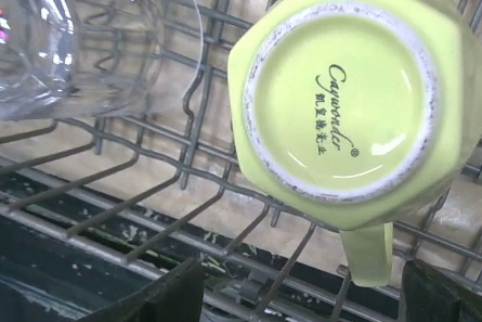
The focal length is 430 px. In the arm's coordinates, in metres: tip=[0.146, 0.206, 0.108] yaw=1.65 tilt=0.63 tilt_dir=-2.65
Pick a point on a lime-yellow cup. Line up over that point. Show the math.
Lime-yellow cup: at (360, 77)
Where the gripper would land: (352, 200)
Error right in the picture: about 0.022 m
Error up in the picture: about 0.063 m
Picture right, in the arm's axes = (cos(yaw), sin(yaw)) = (cos(1.65), sin(1.65)) = (-0.079, 0.997)
Picture up, in the arm's axes = (-sin(yaw), cos(yaw)) = (-0.997, -0.079)
Move = error right * picture right + error up * picture up = 0.022 * (-0.079, 0.997) + 0.063 * (-0.997, -0.079) = (-0.065, 0.017) m
Goal = tip + move = (0.146, 0.206) + (-0.065, 0.017) = (0.081, 0.223) m
Distance to move = sqrt((-0.065)^2 + 0.017^2) = 0.067 m
Lined up before the move (within 0.02 m)? 0.067 >= 0.02, so no
